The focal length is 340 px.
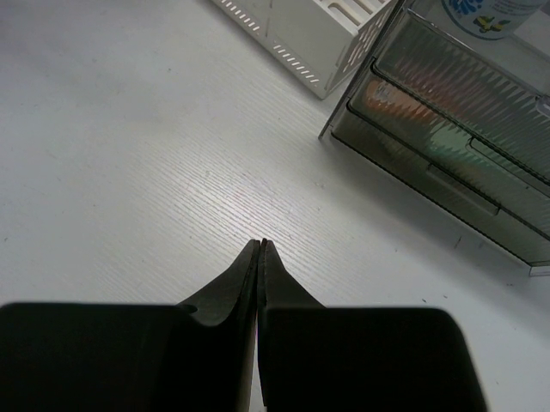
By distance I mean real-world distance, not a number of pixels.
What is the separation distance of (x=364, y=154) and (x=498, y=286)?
17.9cm

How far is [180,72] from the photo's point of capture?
0.328 metres

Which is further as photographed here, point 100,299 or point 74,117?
point 74,117

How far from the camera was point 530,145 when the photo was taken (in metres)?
0.211

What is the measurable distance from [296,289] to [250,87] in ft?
0.933

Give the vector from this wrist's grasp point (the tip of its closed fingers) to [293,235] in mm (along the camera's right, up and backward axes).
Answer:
(23, -6, -156)

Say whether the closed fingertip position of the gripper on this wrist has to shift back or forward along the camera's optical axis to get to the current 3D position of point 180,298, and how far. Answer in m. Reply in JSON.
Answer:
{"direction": "forward", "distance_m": 0.130}

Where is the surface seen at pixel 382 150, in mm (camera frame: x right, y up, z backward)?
(97, 55, -302)

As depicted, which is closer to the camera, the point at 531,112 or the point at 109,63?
the point at 531,112

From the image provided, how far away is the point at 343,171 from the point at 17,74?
0.316 meters

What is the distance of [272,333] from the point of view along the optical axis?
0.106 ft

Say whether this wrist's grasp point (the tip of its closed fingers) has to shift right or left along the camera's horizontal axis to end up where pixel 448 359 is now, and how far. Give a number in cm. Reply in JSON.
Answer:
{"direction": "right", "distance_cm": 2.2}

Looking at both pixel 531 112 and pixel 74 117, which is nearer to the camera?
pixel 531 112

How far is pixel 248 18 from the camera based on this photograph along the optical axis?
0.309m

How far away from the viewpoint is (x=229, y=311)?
74 mm

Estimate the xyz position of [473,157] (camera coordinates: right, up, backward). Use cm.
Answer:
(14.7, 4.0, -24.7)

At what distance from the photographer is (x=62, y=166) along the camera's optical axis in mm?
292

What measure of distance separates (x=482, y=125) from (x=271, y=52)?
7.79 inches

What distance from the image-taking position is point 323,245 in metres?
0.306

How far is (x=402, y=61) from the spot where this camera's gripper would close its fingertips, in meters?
0.154

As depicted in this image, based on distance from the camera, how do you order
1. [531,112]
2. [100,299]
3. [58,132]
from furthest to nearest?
1. [58,132]
2. [100,299]
3. [531,112]

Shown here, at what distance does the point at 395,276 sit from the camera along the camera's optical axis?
1.011 ft

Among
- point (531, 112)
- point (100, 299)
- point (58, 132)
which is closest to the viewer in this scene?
point (531, 112)

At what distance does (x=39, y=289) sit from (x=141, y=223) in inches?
3.66

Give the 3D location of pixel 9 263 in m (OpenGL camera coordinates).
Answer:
(-0.214, -0.043, -0.269)

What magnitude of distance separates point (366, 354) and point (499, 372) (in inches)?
14.05

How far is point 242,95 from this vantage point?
1.087ft
